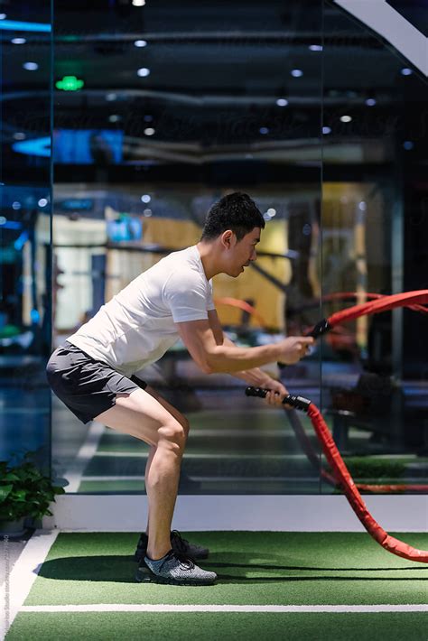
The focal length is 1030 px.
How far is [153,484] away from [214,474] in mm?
1546

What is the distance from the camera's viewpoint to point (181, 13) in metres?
5.50

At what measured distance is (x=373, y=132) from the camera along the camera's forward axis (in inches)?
223

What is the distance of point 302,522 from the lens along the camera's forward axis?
520 centimetres

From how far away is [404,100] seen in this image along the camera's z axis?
5555 mm

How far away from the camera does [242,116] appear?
228 inches

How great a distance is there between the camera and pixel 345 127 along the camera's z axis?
18.4ft

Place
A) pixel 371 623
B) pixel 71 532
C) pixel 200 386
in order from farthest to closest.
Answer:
pixel 200 386 → pixel 71 532 → pixel 371 623

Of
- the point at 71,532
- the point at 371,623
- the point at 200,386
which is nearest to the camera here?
the point at 371,623

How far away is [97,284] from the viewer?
5969 millimetres

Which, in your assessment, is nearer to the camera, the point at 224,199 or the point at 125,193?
the point at 224,199

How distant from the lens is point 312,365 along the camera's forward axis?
5926 millimetres

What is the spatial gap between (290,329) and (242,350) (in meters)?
2.20

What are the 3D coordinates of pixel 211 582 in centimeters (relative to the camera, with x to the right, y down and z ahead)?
(-1, 105, 413)

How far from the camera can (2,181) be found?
538 centimetres

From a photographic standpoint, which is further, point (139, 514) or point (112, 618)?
point (139, 514)

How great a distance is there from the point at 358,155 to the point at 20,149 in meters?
1.87

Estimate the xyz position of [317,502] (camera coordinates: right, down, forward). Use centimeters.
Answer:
(53, 93, 526)

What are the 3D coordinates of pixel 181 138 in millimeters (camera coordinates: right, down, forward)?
(-181, -1026, 5797)

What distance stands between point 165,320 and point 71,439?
1748 millimetres

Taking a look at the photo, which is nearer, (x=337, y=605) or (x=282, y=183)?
(x=337, y=605)

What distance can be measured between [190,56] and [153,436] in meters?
2.41

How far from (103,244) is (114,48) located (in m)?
1.13
